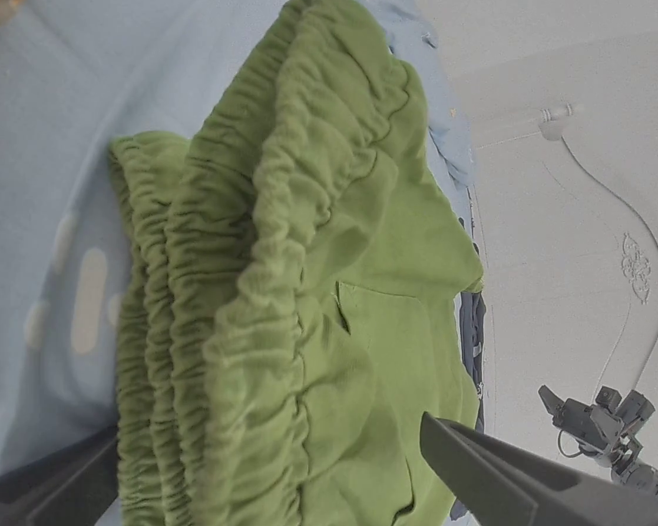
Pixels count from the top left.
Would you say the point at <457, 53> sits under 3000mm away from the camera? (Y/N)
Y
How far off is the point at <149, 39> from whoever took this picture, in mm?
80mm
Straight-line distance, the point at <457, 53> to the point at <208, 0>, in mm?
1808mm
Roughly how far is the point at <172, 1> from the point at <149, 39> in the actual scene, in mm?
31mm
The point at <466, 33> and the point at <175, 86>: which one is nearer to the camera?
The point at <175, 86>
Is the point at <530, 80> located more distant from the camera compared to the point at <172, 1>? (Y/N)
Y
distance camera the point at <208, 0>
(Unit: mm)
110mm
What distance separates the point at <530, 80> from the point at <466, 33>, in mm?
394mm
